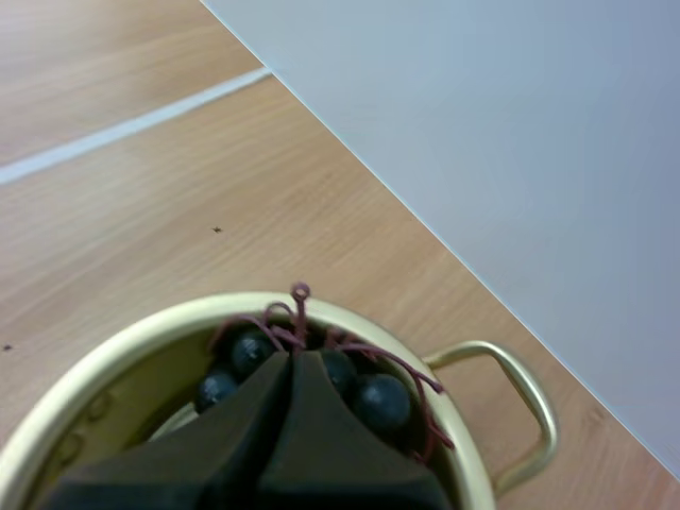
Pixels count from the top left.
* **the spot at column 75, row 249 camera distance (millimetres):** 234
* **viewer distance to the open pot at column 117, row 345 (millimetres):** 145
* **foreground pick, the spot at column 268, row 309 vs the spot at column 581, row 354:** spot at column 268, row 309
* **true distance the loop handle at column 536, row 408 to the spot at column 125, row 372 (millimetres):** 215
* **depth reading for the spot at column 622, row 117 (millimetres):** 198
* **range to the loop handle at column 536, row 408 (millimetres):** 236
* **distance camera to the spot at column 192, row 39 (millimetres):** 336
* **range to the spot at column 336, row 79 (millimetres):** 283
